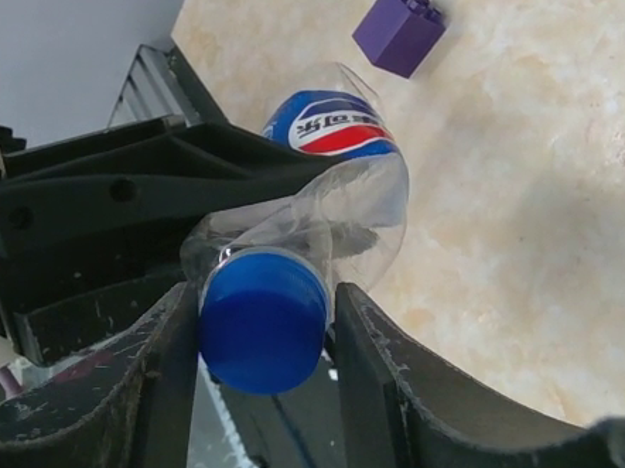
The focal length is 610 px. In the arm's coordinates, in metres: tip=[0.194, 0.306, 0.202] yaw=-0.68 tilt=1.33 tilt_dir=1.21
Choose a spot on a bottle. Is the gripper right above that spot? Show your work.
Bottle: pixel (269, 255)
Spot straight below the gripper: (268, 294)
Error right in the picture ≈ 0.005 m
Error up in the picture ≈ 0.008 m
Picture right, in the arm's axes = (cos(yaw), sin(yaw)) = (cos(-0.68), sin(-0.68)) = (0.778, -0.629)
Picture up, in the arm's axes = (-sin(yaw), cos(yaw)) = (0.629, 0.778)
Move = error right * picture right + error up * picture up = 0.005 * (0.778, -0.629) + 0.008 * (0.629, 0.778) = (0.009, 0.003) m
New position = tip + move = (0.194, 0.306) + (0.009, 0.003) = (0.203, 0.309) m
Length of the move = sqrt(0.009^2 + 0.003^2) = 0.009 m
Lined up (within 0.02 m)? 0.009 < 0.02, so yes
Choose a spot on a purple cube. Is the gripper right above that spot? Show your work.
Purple cube: pixel (398, 33)
Spot straight below the gripper: (268, 294)
Error right in the picture ≈ -0.081 m (measured parallel to the ground, though from here the point appears right of the landing spot)
Error up in the picture ≈ 0.179 m
Picture right, in the arm's axes = (cos(yaw), sin(yaw)) = (cos(-0.68), sin(-0.68)) = (0.778, -0.629)
Picture up, in the arm's axes = (-sin(yaw), cos(yaw)) = (0.629, 0.778)
Move = error right * picture right + error up * picture up = -0.081 * (0.778, -0.629) + 0.179 * (0.629, 0.778) = (0.050, 0.190) m
New position = tip + move = (0.194, 0.306) + (0.050, 0.190) = (0.244, 0.496) m
Length of the move = sqrt(0.050^2 + 0.190^2) = 0.196 m
Lined up (within 0.02 m)? 0.196 >= 0.02, so no
